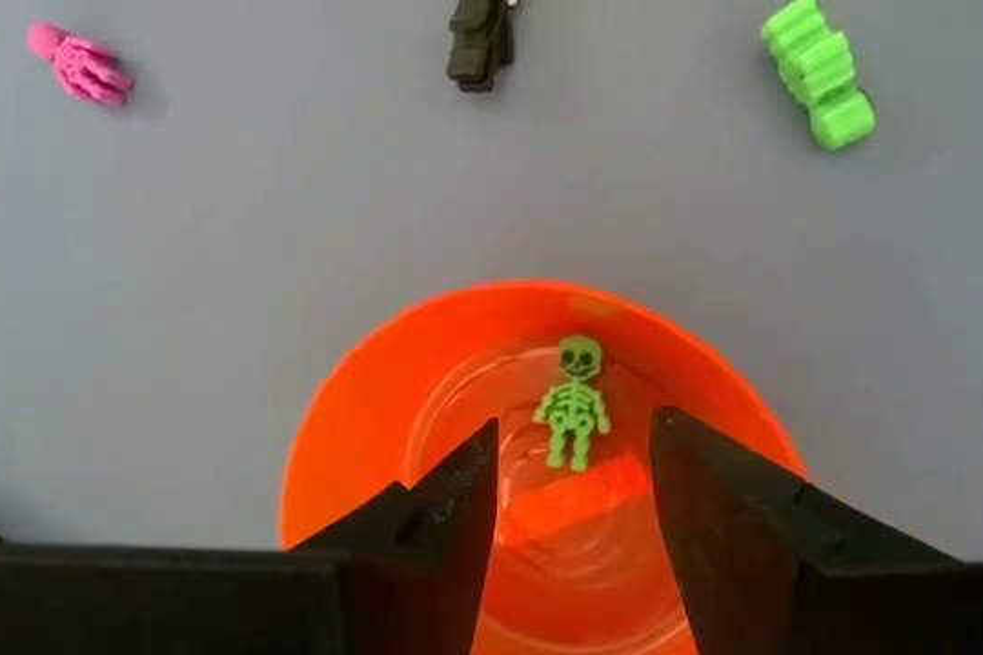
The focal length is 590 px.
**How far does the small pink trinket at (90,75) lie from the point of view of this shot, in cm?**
That's 19.5 centimetres.

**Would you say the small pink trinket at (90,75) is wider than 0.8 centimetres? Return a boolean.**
true

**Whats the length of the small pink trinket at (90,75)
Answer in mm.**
It comes to about 36 millimetres.

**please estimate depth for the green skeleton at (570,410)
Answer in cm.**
About 15.1 centimetres from the camera.

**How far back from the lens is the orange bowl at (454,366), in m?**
Close to 0.157 metres.

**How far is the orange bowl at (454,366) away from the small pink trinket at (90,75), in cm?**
About 16.2 centimetres.

